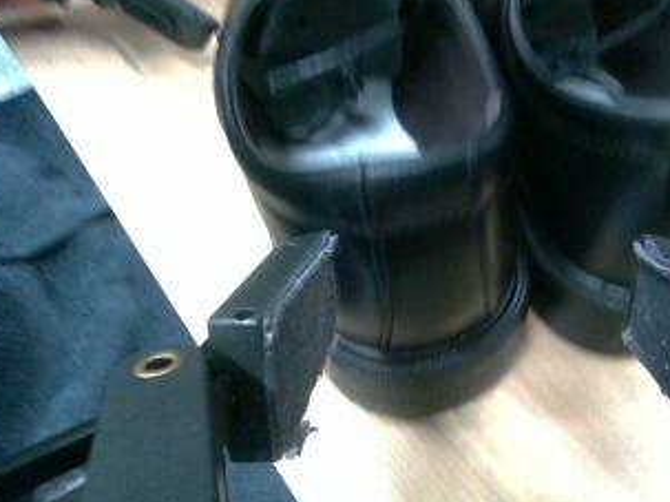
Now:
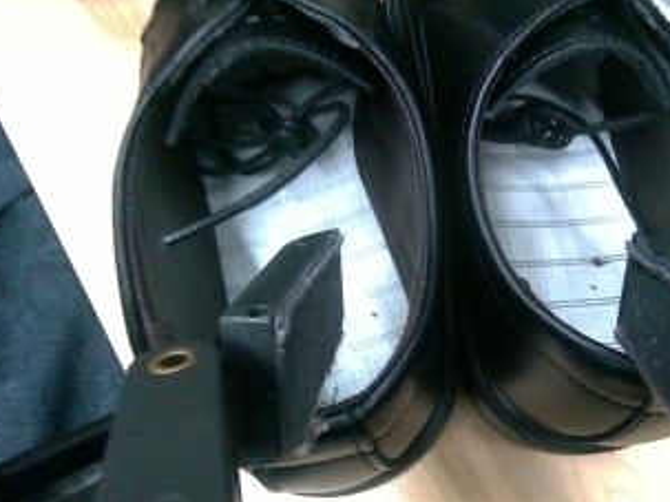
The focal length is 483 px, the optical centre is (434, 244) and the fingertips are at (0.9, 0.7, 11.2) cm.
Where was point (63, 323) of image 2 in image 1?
[122, 330]
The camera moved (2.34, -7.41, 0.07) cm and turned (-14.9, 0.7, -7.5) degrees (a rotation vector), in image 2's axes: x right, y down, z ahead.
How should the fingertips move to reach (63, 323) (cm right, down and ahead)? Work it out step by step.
In image 1: (122, 330)
Lens distortion: small
Without the rotation = (122, 330) rotated by (14.9, -0.7, 7.5) degrees = (114, 162)
Disparity in y = 162 − 323 = -161 px
Pixels from centre = 162 − 244 = -82 px
Depth = (focal length × move down − pixels from centre × move ahead) ÷ disparity = (483 × (-7.41) − (-82) × 0.07) ÷ (-161) = (-3579.03 − (-5.74)) ÷ (-161) = -3573.29 ÷ (-161) = 22.2 cm
Right of the camera ≈ -17.3 cm
Down from the camera ≈ 3.7 cm
Offset = (right, down, depth) − fingertips = (-17.3, 3.7, 22.2) − (0.9, 0.7, 11.2) = (-18.2, 3.0, 11.0) cm
Would closing now pinch that exact spot? no
